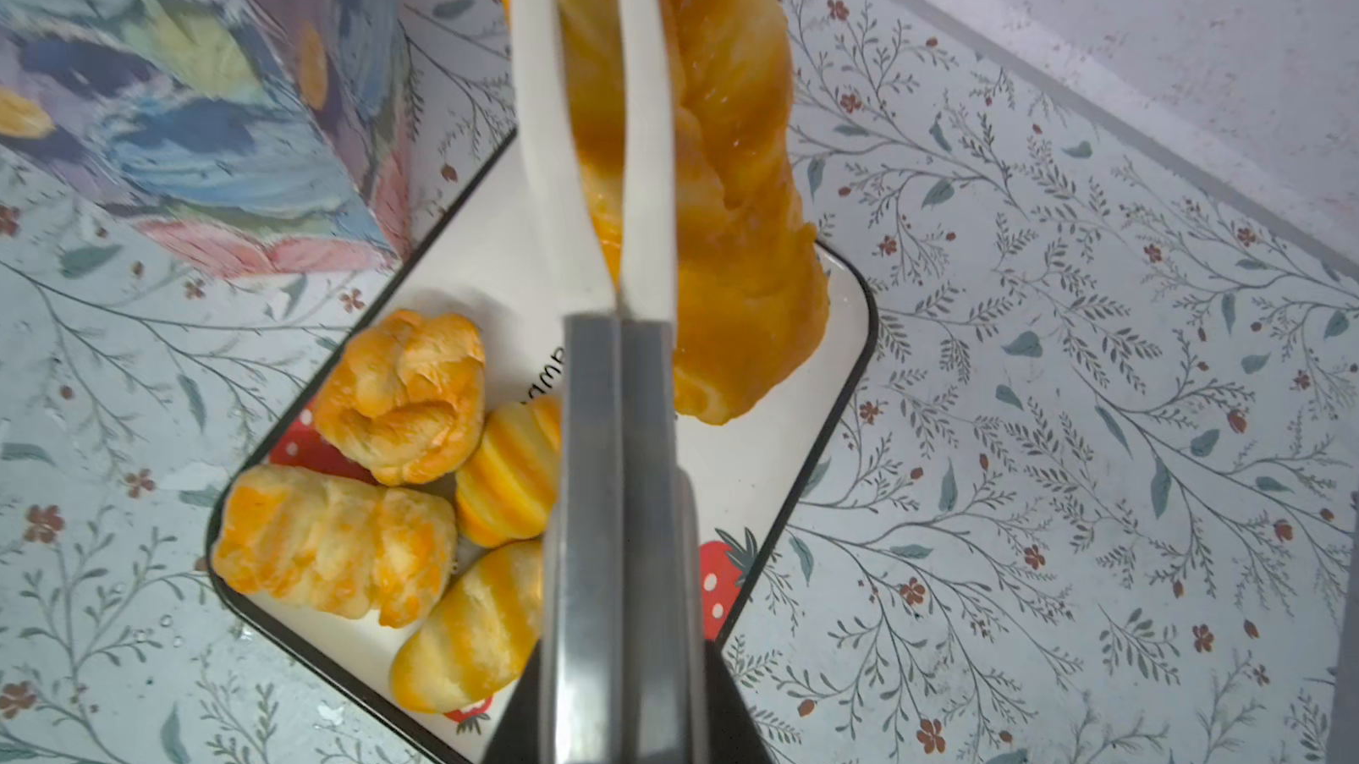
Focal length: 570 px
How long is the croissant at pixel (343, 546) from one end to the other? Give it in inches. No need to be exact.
around 4in
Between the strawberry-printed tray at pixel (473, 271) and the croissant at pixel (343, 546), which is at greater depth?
I'd go with the strawberry-printed tray.
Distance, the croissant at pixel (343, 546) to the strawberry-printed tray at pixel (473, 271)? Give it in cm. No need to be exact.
Best guess: 16cm.
